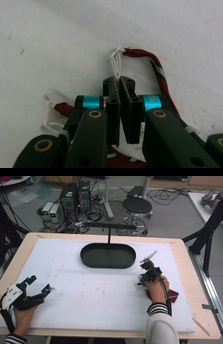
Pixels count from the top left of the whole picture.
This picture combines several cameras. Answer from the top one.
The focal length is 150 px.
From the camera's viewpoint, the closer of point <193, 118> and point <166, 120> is point <166, 120>.
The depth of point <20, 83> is 4.3 inches.
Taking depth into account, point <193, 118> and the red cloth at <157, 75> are 1.6 inches apart.
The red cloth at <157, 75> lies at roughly 4.3 inches from the camera.
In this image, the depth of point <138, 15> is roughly 4.4 inches.
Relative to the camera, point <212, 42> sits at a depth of 4.4 inches.
